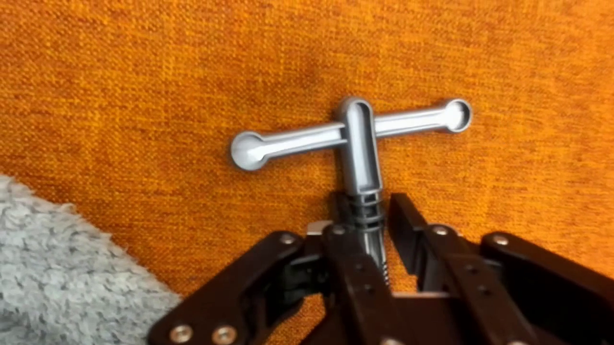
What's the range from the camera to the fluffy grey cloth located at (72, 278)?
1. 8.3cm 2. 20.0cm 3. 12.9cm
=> 3
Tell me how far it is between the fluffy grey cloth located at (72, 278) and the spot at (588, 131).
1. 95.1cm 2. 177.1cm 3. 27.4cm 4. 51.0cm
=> 3
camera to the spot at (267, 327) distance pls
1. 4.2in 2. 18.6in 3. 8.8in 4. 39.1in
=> 1
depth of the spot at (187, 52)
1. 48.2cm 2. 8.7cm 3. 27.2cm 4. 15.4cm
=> 4
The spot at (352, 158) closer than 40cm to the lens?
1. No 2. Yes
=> 2
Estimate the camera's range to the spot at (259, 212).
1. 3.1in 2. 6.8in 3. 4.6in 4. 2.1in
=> 2
